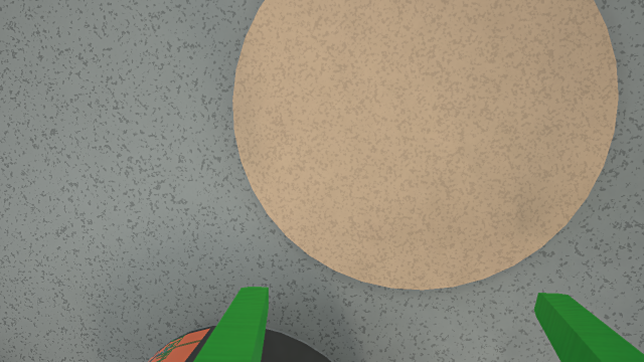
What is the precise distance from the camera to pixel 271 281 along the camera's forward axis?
137mm

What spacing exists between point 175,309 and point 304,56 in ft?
0.295

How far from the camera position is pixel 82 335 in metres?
0.154

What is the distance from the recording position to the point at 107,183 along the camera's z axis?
140 mm

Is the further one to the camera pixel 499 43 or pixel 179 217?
pixel 179 217

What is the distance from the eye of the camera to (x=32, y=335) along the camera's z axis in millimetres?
157

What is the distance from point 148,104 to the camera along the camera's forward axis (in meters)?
0.132

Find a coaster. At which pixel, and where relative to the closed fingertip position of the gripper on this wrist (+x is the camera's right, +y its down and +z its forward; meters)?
(424, 130), offset (0.008, -0.041, 0.011)

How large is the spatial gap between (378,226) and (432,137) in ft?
0.093

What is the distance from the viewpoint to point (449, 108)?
0.115 m

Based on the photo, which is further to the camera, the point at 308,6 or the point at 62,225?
the point at 62,225

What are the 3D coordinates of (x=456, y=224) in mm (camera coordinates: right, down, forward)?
(36, 12, 120)

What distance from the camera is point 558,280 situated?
123 millimetres

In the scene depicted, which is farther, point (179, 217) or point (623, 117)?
point (179, 217)

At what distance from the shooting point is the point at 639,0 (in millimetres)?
106

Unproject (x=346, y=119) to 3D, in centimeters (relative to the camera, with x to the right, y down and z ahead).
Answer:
(0.7, -1.6, 11.9)

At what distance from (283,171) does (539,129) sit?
67 millimetres

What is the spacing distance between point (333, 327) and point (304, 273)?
1.9 cm
